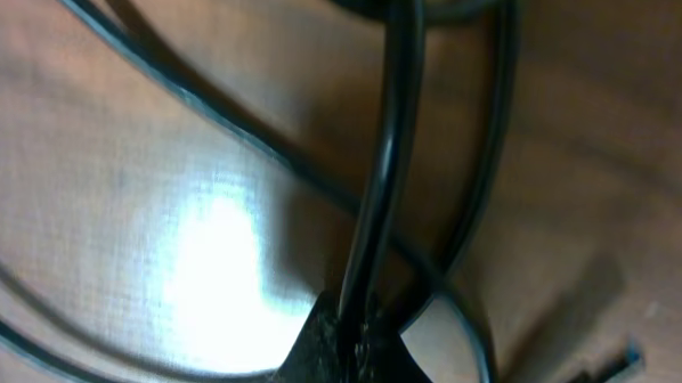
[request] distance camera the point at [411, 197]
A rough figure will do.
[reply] 9 cm
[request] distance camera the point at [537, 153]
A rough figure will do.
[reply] 9 cm
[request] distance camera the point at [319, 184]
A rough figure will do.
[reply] 9 cm
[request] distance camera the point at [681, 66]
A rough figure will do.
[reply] 8 cm
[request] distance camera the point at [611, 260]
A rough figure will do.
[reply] 9 cm
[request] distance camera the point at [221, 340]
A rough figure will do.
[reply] 10 cm
